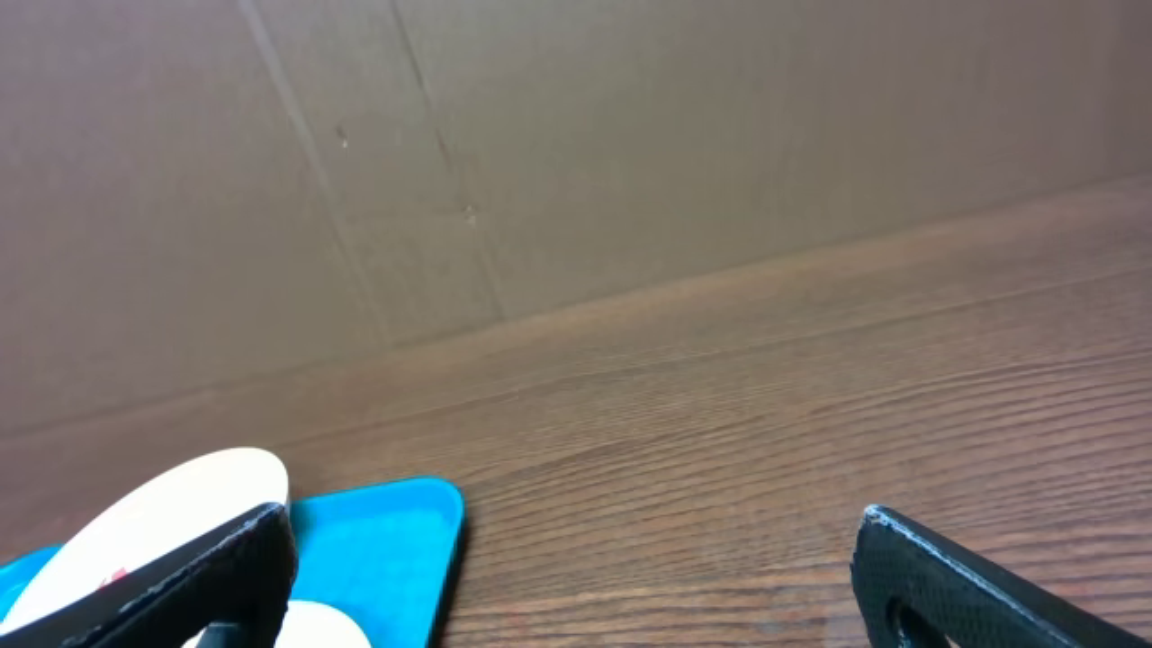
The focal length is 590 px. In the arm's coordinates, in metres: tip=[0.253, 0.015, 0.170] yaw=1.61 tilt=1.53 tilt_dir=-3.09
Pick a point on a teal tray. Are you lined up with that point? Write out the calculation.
Teal tray: at (378, 531)
Going straight down, the gripper lands: below the image
Gap right in the image ≈ -0.188 m
Gap up in the image ≈ 0.216 m
Image right, in the arm's axes = (cos(yaw), sin(yaw)) = (cos(1.61), sin(1.61)) = (-0.039, 0.999)
Image up, in the arm's axes = (-sin(yaw), cos(yaw)) = (-0.999, -0.039)
Move = gap right × image right + gap up × image up = -0.188 × (-0.039, 0.999) + 0.216 × (-0.999, -0.039) = (-0.208, -0.196) m
Goal = tip + move = (0.253, 0.015) + (-0.208, -0.196) = (0.045, -0.181) m
Length of the move = √((-0.208)² + (-0.196)²) = 0.286 m
Lined up (within 0.02 m)? 0.286 ≥ 0.02, so no
